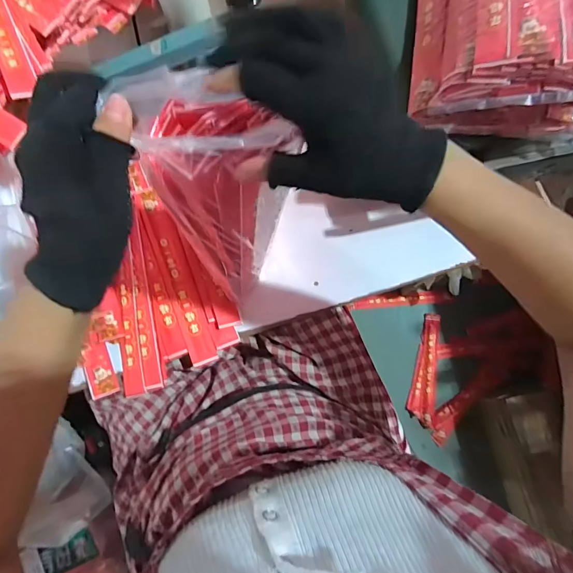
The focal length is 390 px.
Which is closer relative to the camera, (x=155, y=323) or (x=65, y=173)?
(x=65, y=173)

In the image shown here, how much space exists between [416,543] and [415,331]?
0.802 m

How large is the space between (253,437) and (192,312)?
0.200 metres

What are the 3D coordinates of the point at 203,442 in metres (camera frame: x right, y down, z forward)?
(-0.096, 0.180, 0.446)

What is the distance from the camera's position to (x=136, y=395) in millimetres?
514

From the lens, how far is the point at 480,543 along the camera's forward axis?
0.212 metres

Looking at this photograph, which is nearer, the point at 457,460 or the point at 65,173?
the point at 65,173

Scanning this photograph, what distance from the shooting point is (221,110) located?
0.312 metres

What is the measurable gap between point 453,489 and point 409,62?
443 mm

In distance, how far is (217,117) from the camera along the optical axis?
12.31 inches

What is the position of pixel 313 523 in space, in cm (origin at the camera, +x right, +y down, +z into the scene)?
(1.7, 14.8, 24.1)

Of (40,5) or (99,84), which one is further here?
(40,5)

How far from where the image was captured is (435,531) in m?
0.228

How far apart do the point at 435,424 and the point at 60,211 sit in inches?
36.41

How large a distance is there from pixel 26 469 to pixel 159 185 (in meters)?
0.227

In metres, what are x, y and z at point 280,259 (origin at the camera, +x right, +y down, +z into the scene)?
(-0.009, -0.040, 0.572)

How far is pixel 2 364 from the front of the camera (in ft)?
0.782

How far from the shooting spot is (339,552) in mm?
222

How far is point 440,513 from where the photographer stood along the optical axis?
236 mm

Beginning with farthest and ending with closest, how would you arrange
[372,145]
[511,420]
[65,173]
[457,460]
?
[457,460] > [511,420] > [372,145] > [65,173]

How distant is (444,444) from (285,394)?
60.4 cm

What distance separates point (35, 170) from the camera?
0.223 m

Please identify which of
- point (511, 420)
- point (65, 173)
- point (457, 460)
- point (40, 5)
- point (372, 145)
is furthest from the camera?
point (457, 460)
